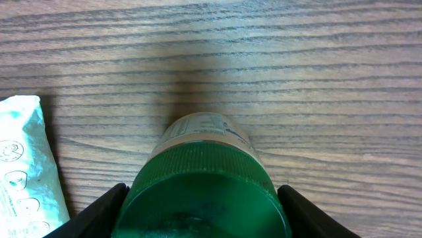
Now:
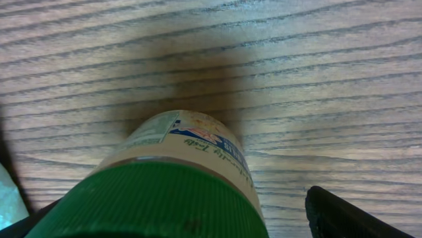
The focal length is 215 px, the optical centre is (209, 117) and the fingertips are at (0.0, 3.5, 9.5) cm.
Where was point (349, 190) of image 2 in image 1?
[321, 185]
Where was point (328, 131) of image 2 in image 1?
[308, 138]
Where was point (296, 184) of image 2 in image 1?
[282, 178]
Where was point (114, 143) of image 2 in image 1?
[144, 134]
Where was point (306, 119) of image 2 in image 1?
[293, 128]
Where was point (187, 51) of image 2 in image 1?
[212, 68]
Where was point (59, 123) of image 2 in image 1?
[101, 114]
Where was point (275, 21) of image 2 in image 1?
[277, 55]
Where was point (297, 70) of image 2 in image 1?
[289, 91]
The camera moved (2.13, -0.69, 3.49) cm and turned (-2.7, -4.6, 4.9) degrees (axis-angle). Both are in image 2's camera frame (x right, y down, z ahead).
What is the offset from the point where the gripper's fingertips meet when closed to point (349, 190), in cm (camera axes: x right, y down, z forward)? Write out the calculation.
Match in image 1: (321, 185)
Lens distortion: small
Without the rotation = (321, 185) rotated by (2.7, 4.6, -4.9) degrees = (348, 166)
Disparity in y = 166 − 190 = -24 px
Pixels from centre = 166 − 117 = 49 px
Depth = (focal length × move down − pixels from centre × move ahead) ÷ disparity = (215 × (-0.69) − 49 × 3.49) ÷ (-24) = (-148.35 − 171.01) ÷ (-24) = -319.36 ÷ (-24) = 13.3 cm
Right of the camera ≈ 8.8 cm
Down from the camera ≈ 4.6 cm
From the fingertips = (right, down, depth) − fingertips = (8.8, 4.6, 13.3) − (0.0, 3.5, 9.5) = (8.8, 1.1, 3.8) cm
Between the fingers? no
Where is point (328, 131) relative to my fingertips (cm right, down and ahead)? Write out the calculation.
Match in image 1: (308, 138)
Lens distortion: small, but there's too little parallax to triangulate reliably
Estimated depth ≈ 11.8 cm
Right of the camera = (x − centre x) × depth ÷ focal length = (328 − 209) × 11.8 ÷ 215 = 6.5 cm
Down from the camera = (y − centre y) × depth ÷ focal length = (131 − 117) × 11.8 ÷ 215 = 0.8 cm
From the fingertips = (right, down, depth) − fingertips = (6.5, 0.8, 11.8) − (0.0, 3.5, 9.5) = (6.5, -2.7, 2.3) cm
Between the fingers? no
